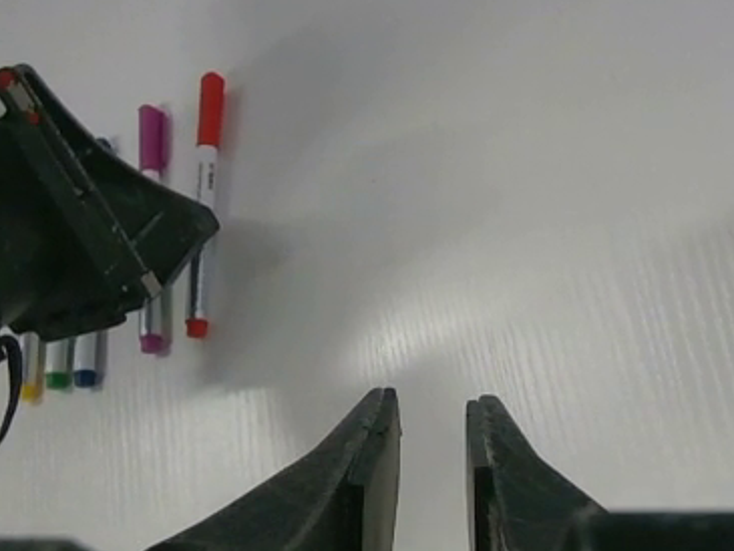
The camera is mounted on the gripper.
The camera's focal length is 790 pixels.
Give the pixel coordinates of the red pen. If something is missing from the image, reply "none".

(208, 165)

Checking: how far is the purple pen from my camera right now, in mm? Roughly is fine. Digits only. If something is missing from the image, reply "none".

442

